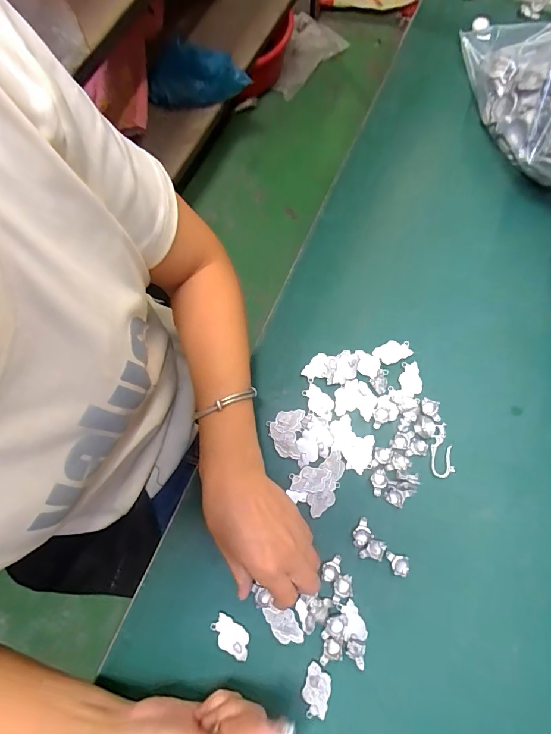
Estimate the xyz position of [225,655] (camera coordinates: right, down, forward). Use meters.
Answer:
(-0.041, 0.240, 0.319)

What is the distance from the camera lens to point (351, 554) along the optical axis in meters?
0.339

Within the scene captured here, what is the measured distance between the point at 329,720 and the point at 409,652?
8.3 centimetres

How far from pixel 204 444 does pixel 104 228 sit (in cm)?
17.5

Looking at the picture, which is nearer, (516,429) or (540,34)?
(516,429)

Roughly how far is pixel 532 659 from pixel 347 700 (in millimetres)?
156

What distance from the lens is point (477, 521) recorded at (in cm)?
34.9

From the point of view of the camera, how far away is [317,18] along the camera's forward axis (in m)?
1.440

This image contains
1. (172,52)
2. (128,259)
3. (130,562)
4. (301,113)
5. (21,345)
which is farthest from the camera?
(301,113)

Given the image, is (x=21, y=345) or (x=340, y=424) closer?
(x=21, y=345)

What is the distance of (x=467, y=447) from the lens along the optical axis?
367 millimetres

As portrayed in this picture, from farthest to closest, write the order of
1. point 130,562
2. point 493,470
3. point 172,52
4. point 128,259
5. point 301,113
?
point 301,113
point 172,52
point 130,562
point 493,470
point 128,259

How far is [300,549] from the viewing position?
298 millimetres

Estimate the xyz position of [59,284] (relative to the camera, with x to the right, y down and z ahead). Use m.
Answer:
(-0.122, -0.047, 0.216)

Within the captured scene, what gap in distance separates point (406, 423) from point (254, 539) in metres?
0.182

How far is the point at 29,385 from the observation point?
219mm

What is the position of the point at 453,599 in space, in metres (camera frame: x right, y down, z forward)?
(0.154, 0.201, 0.331)

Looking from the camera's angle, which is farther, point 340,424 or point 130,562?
point 130,562

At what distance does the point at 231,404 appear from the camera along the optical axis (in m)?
0.324

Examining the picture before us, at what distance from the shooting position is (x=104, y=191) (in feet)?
0.754

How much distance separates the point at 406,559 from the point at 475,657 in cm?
9.1

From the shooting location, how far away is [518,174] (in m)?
0.457

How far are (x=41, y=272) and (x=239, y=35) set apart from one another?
1.545 m
